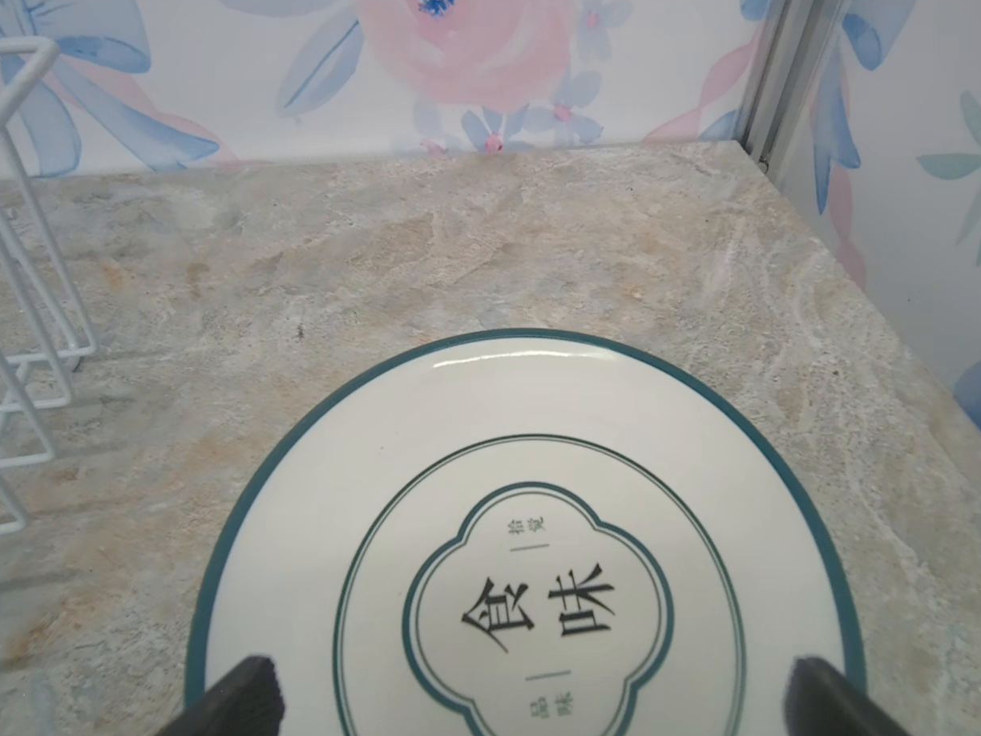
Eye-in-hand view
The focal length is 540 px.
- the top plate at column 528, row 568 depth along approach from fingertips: 0.063 meters
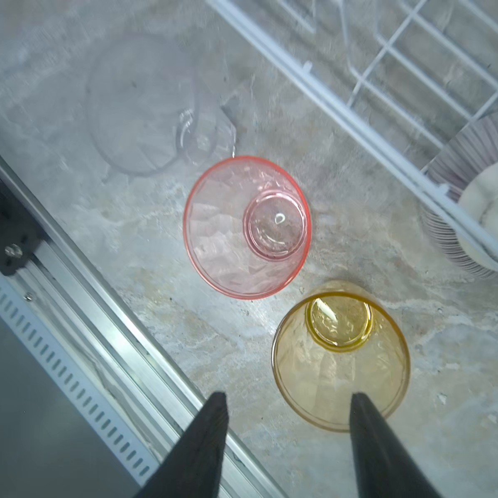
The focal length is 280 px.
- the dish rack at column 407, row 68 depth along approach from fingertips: 0.204 meters
